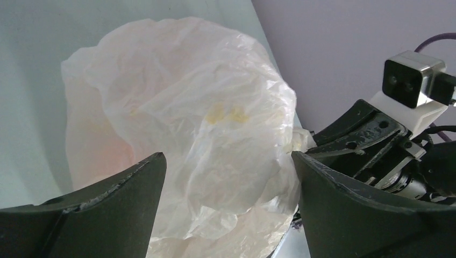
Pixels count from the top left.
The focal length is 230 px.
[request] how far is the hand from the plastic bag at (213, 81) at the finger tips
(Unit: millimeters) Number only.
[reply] 51
